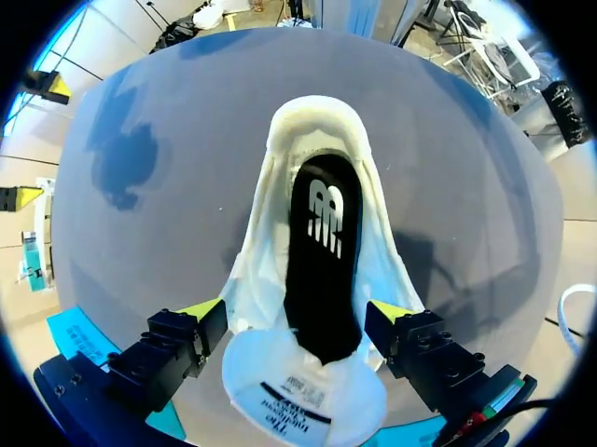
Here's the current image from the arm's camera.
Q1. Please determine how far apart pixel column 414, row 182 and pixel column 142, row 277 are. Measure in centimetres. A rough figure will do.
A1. Around 37 centimetres.

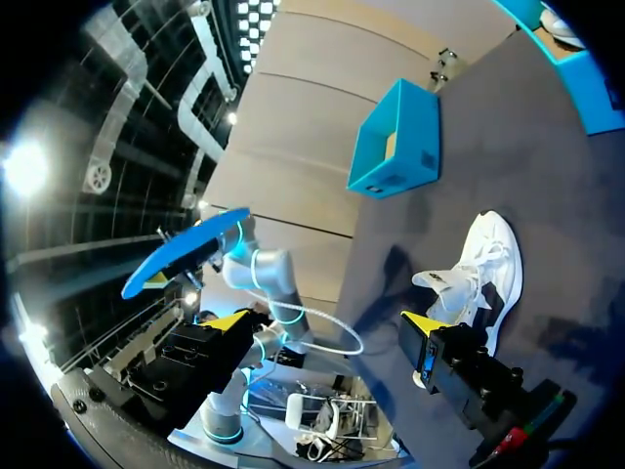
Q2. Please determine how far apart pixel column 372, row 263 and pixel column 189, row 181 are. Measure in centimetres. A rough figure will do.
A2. Around 606 centimetres.

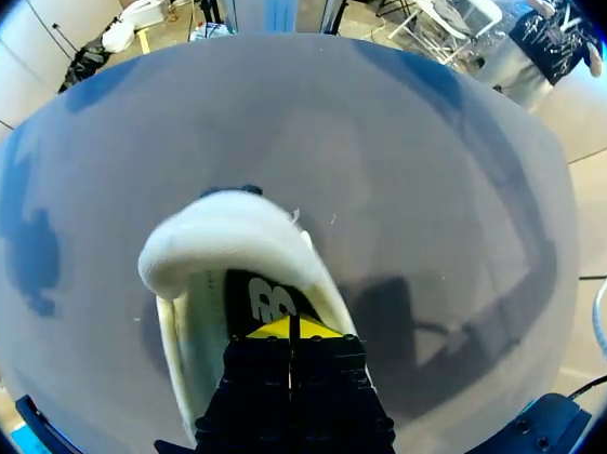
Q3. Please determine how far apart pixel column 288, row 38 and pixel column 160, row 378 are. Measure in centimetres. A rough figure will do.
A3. Around 37 centimetres.

